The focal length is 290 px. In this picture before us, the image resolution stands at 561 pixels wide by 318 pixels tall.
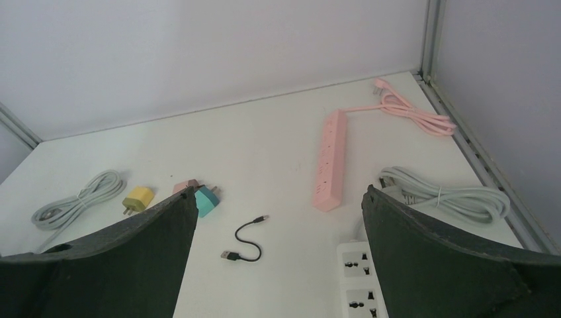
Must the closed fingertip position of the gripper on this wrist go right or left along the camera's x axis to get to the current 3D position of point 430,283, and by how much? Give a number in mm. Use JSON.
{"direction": "right", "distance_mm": 44}

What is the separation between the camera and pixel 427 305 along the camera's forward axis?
3.29 inches

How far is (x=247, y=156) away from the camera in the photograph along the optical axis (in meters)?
0.609

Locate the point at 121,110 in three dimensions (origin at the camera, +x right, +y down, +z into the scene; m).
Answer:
(-0.468, -0.140, 0.822)

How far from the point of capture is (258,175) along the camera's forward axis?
560mm

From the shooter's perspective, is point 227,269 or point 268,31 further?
point 268,31

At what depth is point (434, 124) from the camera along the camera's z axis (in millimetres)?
533

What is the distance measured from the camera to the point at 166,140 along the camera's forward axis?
0.724 metres

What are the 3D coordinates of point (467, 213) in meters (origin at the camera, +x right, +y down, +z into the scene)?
(0.258, 0.076, 0.396)

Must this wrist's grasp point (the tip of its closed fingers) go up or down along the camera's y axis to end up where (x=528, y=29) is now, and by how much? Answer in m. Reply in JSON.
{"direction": "up", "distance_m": 0.190}

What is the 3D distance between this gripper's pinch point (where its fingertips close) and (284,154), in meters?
0.438

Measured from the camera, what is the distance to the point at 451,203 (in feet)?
1.331

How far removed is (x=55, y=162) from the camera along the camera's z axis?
2.528 feet

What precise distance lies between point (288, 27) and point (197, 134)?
13.20 inches

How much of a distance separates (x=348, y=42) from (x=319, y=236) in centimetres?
47.8

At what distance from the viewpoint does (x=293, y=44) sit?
68.7 centimetres

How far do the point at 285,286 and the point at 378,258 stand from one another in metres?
0.304

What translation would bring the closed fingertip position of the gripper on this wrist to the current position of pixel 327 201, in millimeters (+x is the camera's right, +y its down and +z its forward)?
(70, 49, 294)

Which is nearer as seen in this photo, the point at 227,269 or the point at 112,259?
the point at 112,259

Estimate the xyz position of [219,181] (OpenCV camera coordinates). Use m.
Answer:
(-0.126, 0.045, 0.573)

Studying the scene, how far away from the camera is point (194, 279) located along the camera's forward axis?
1.424 ft

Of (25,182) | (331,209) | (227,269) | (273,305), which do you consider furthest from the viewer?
(25,182)

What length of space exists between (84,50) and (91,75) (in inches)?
2.68

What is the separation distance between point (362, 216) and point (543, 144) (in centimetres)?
26.1

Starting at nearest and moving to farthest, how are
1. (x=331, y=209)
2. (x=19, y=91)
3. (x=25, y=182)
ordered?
(x=331, y=209)
(x=25, y=182)
(x=19, y=91)

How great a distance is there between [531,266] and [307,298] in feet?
1.209

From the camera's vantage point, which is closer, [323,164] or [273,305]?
[273,305]
